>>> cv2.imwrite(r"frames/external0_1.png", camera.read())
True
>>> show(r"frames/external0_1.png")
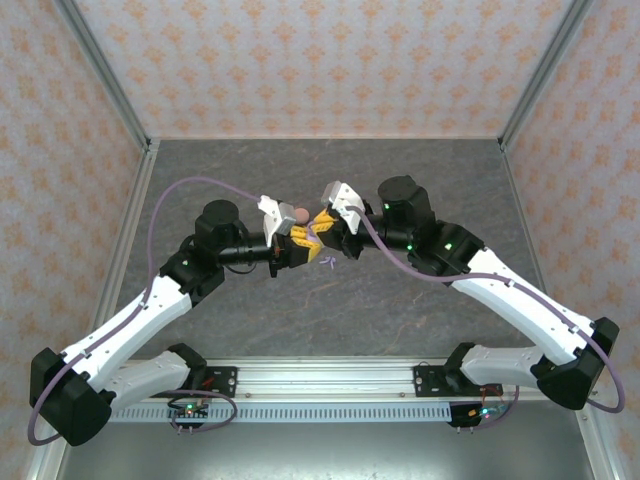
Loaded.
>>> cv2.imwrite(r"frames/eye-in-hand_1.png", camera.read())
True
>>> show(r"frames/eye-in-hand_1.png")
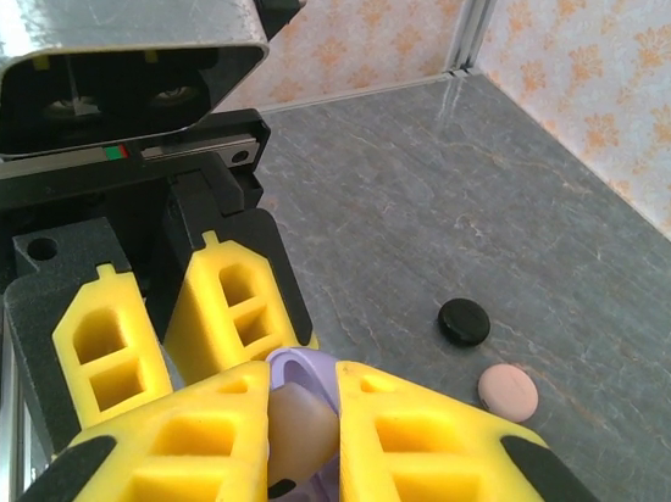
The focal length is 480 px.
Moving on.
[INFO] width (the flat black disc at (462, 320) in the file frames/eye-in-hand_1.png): 2 inches
